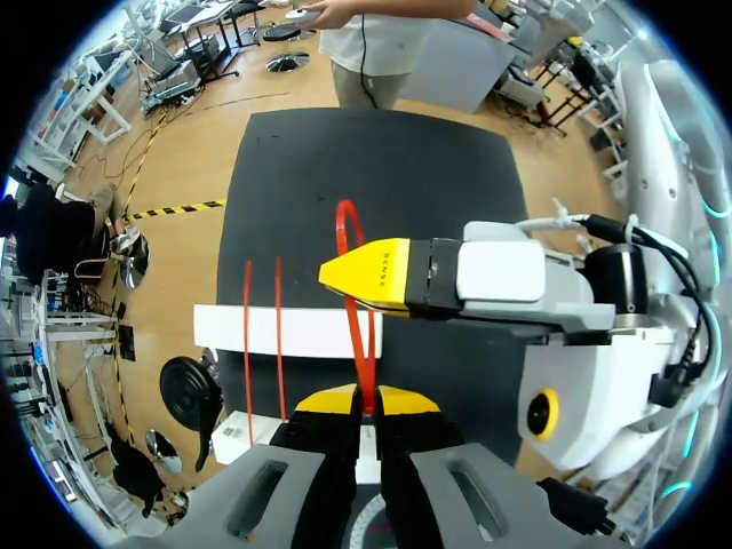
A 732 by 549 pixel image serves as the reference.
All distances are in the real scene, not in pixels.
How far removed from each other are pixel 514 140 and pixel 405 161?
173.4 cm

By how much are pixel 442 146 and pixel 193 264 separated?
133.2 centimetres

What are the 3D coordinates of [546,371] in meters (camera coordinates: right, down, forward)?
(0.089, 0.045, 0.094)

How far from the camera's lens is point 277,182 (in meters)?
0.427

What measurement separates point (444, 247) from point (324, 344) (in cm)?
25.5

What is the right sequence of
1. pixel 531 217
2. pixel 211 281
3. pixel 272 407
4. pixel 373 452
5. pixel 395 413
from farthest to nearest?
1. pixel 531 217
2. pixel 211 281
3. pixel 272 407
4. pixel 373 452
5. pixel 395 413

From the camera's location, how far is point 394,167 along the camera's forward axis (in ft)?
1.513

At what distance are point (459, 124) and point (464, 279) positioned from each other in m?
0.619

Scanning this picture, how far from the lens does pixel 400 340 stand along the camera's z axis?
1.408 ft

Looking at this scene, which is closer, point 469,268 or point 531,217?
point 469,268

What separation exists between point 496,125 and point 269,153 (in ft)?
6.214

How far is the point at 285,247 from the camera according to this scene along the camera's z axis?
16.48 inches

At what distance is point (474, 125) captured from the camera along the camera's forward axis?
1.427 metres

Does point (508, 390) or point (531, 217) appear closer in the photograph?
point (508, 390)

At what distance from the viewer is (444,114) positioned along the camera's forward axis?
140.1cm

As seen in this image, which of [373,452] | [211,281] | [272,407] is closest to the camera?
[373,452]

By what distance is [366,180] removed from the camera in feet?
1.479

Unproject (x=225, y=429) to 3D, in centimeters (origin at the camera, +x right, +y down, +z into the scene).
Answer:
(-24.1, 24.4, 29.4)

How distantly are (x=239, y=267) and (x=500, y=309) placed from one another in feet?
1.445

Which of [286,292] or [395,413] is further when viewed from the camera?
[286,292]

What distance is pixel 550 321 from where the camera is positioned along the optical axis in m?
0.079

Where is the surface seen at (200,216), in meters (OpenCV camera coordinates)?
(-0.997, -0.387, 1.123)

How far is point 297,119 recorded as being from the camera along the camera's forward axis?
0.447 metres
